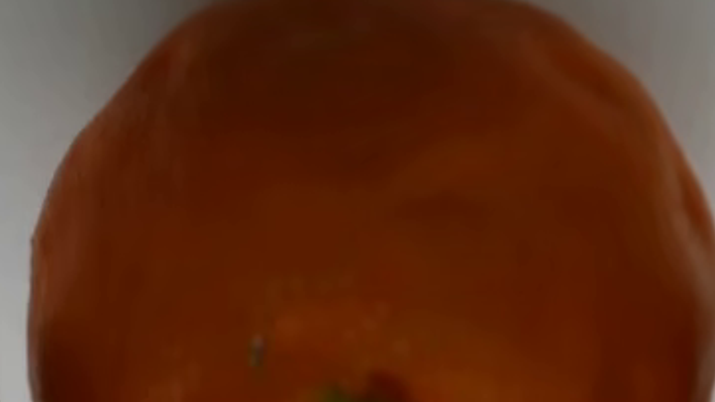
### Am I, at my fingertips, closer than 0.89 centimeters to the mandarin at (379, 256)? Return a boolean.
False

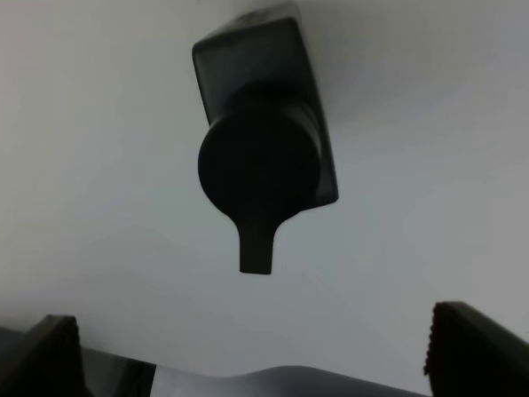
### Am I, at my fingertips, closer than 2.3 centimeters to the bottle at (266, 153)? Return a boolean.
False

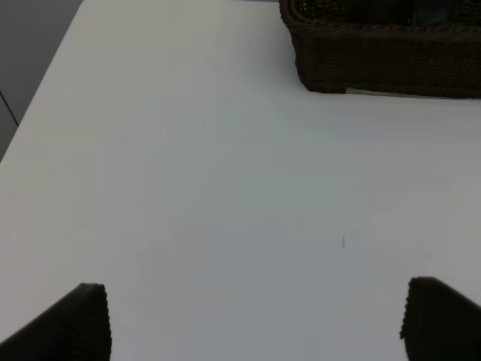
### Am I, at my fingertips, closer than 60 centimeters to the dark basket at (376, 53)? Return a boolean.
True

